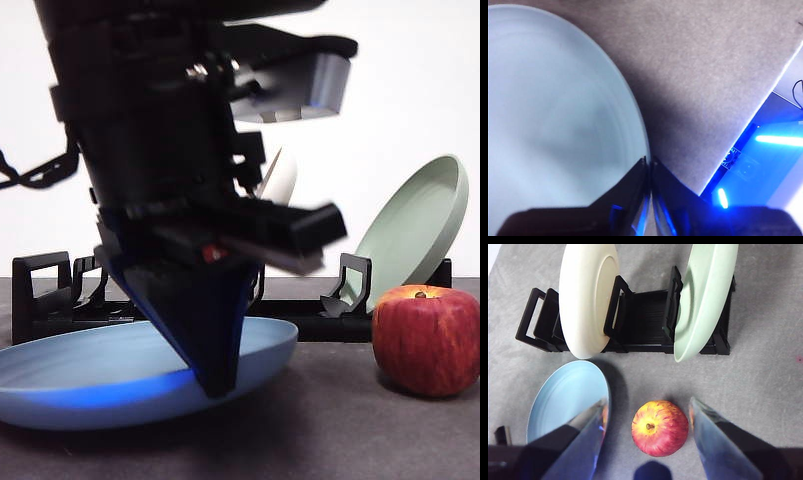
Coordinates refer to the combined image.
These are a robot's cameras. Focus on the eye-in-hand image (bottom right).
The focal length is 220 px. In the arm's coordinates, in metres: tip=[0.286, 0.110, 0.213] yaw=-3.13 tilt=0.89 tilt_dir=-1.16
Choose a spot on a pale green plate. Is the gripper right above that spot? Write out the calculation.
Pale green plate: pixel (704, 298)
Going straight down, the gripper lands at: (711, 437)
Gap right in the image ≈ 0.035 m (as if seen from straight overhead; perspective puts the point's pixel left of the landing spot)
Gap up in the image ≈ 0.093 m
Image right, in the arm's axes = (cos(yaw), sin(yaw)) = (cos(-3.13), sin(-3.13)) = (-1.000, -0.012)
Image up, in the arm's axes = (-sin(yaw), cos(yaw)) = (0.012, -1.000)
Move = gap right × image right + gap up × image up = 0.035 × (-1.000, -0.012) + 0.093 × (0.012, -1.000) = (-0.034, -0.093) m
Target = tip + move = (0.286, 0.110) + (-0.034, -0.093) = (0.252, 0.017) m
Length of the move = √((-0.034)² + (-0.093)²) = 0.099 m
Lined up (within 0.02 m)? 0.099 ≥ 0.02, so no
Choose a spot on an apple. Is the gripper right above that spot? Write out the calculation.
Apple: pixel (660, 428)
Going straight down, the gripper lands at: (711, 437)
Gap right in the image ≈ -0.049 m
Gap up in the image ≈ 0.005 m
Image right, in the arm's axes = (cos(yaw), sin(yaw)) = (cos(-3.13), sin(-3.13)) = (-1.000, -0.012)
Image up, in the arm's axes = (-sin(yaw), cos(yaw)) = (0.012, -1.000)
Move = gap right × image right + gap up × image up = -0.049 × (-1.000, -0.012) + 0.005 × (0.012, -1.000) = (0.049, -0.004) m
Target = tip + move = (0.286, 0.110) + (0.049, -0.004) = (0.335, 0.106) m
Length of the move = √(0.049² + (-0.004)²) = 0.049 m
Lined up (within 0.02 m)? 0.049 ≥ 0.02, so no
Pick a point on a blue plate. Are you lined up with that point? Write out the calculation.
Blue plate: pixel (567, 397)
Going straight down, the gripper lands at: (711, 437)
Gap right in the image ≈ -0.269 m
Gap up in the image ≈ 0.082 m
Image right, in the arm's axes = (cos(yaw), sin(yaw)) = (cos(-3.13), sin(-3.13)) = (-1.000, -0.012)
Image up, in the arm's axes = (-sin(yaw), cos(yaw)) = (0.012, -1.000)
Move = gap right × image right + gap up × image up = -0.269 × (-1.000, -0.012) + 0.082 × (0.012, -1.000) = (0.270, -0.079) m
Target = tip + move = (0.286, 0.110) + (0.270, -0.079) = (0.556, 0.031) m
Length of the move = √(0.270² + (-0.079)²) = 0.281 m
Lined up (within 0.02 m)? 0.281 ≥ 0.02, so no
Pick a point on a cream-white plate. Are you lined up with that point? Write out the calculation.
Cream-white plate: pixel (587, 298)
Going straight down, the gripper lands at: (711, 437)
Gap right in the image ≈ -0.103 m
Gap up in the image ≈ 0.146 m
Image right, in the arm's axes = (cos(yaw), sin(yaw)) = (cos(-3.13), sin(-3.13)) = (-1.000, -0.012)
Image up, in the arm's axes = (-sin(yaw), cos(yaw)) = (0.012, -1.000)
Move = gap right × image right + gap up × image up = -0.103 × (-1.000, -0.012) + 0.146 × (0.012, -1.000) = (0.105, -0.145) m
Target = tip + move = (0.286, 0.110) + (0.105, -0.145) = (0.391, -0.035) m
Length of the move = √(0.105² + (-0.145)²) = 0.179 m
Lined up (within 0.02 m)? 0.179 ≥ 0.02, so no
